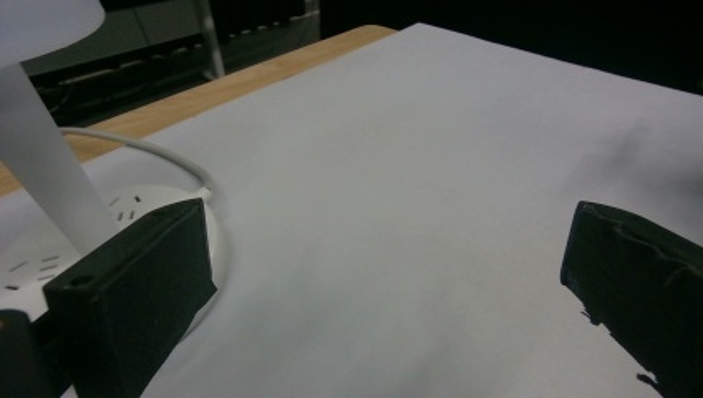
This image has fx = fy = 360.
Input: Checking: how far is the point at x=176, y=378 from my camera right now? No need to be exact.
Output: around 18cm
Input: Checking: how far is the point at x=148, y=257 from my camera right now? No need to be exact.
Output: around 7cm
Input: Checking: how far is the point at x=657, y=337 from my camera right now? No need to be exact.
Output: around 6cm
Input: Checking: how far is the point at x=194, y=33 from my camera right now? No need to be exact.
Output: around 162cm
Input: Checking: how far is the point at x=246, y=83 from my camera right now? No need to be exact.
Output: around 44cm
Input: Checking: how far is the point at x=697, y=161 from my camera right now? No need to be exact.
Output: around 32cm
